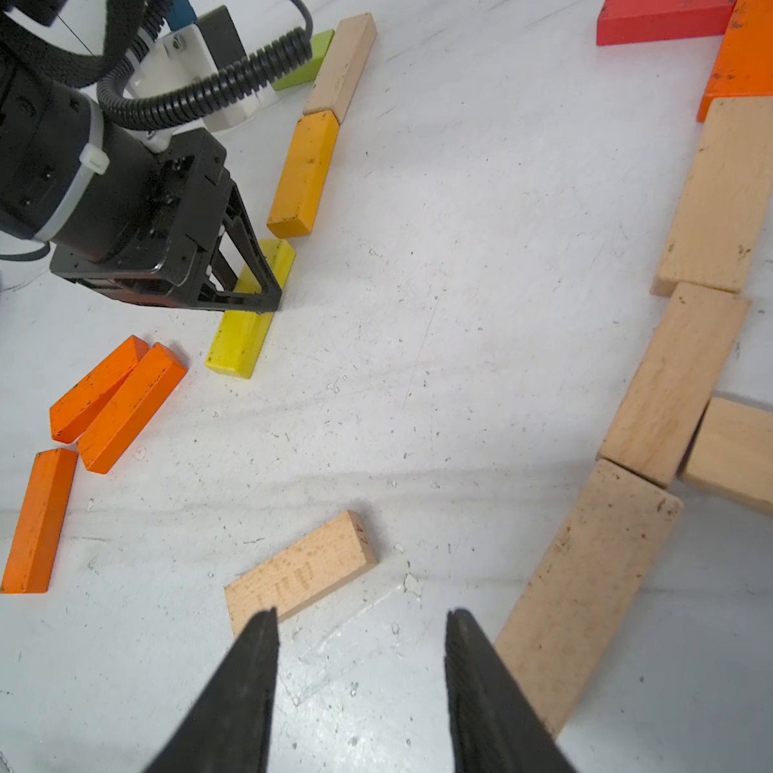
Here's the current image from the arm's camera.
Relative to the gripper, the loose wooden block seen at (x=301, y=569) is on the left.
For the fingertips to be even with the loose wooden block seen at (x=301, y=569), the arm must advance 82 mm.
